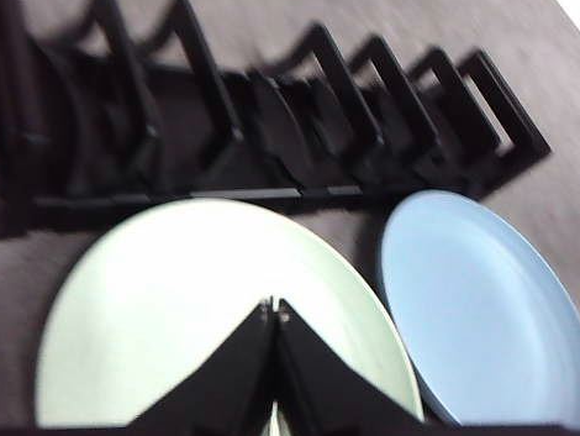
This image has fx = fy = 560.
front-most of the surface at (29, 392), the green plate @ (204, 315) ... The surface at (29, 392)
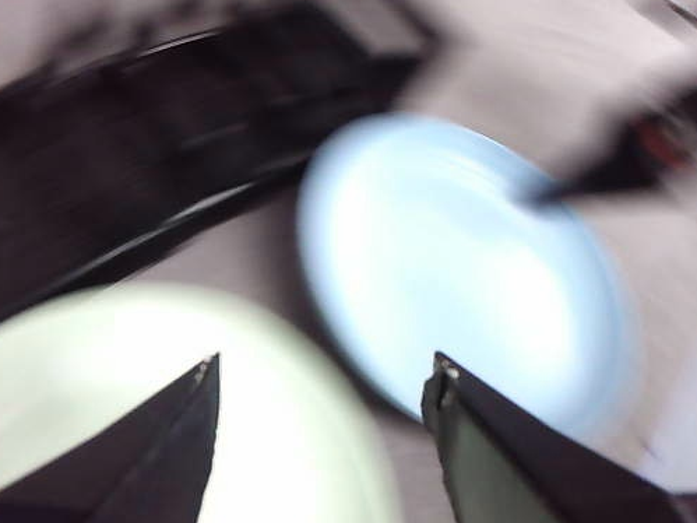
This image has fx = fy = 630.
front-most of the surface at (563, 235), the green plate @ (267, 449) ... The green plate @ (267, 449)
